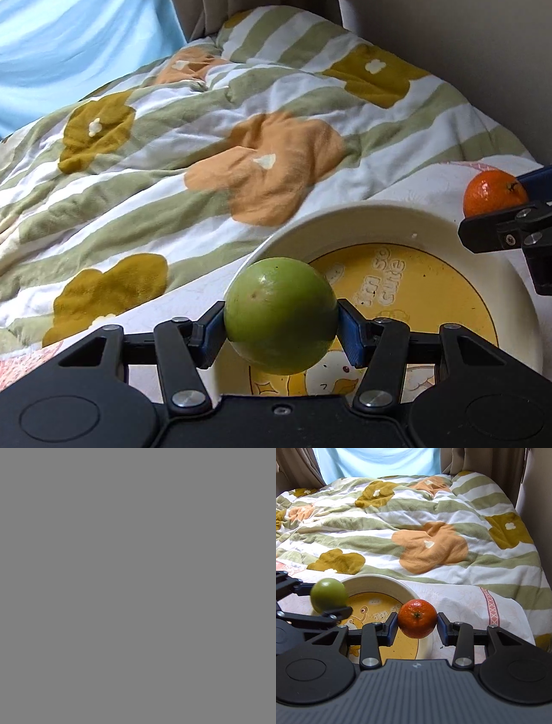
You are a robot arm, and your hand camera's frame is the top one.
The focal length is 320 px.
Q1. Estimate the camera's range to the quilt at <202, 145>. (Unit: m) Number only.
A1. 0.601

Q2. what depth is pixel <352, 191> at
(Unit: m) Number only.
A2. 0.500

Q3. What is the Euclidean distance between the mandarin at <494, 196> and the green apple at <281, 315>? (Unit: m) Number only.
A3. 0.114

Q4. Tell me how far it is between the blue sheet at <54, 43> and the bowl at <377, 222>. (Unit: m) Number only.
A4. 1.344

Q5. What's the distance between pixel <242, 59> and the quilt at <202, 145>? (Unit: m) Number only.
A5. 0.401

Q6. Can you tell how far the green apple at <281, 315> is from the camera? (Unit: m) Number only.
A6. 0.115

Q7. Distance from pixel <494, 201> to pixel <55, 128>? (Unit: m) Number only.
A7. 0.996

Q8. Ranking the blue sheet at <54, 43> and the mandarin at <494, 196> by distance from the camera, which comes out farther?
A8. blue sheet

